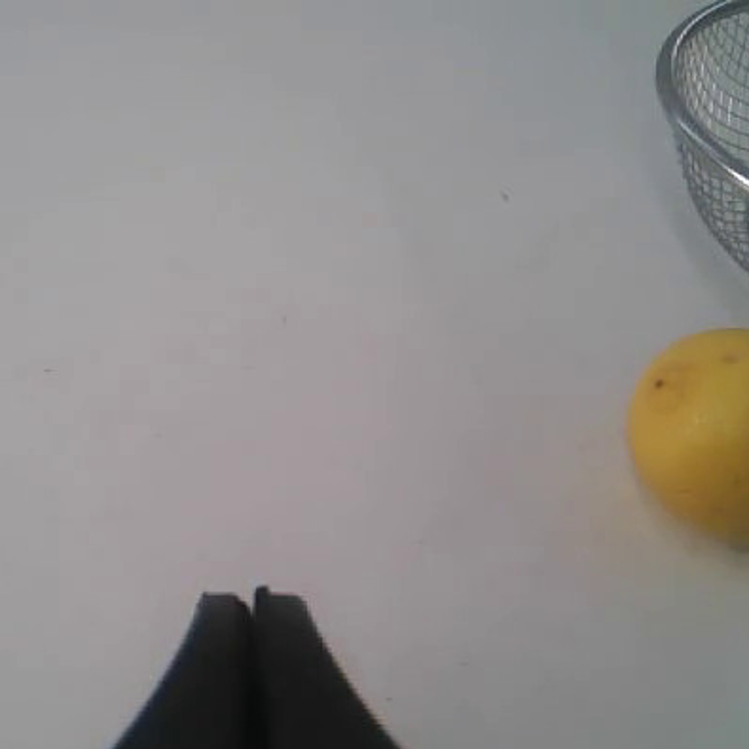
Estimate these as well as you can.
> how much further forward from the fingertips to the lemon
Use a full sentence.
Measured along the approach axis, the fingertips are short of the lemon by 113 millimeters.
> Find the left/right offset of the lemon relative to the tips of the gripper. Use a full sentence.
Taken left-right from the claw, the lemon is located 121 millimeters to the right.
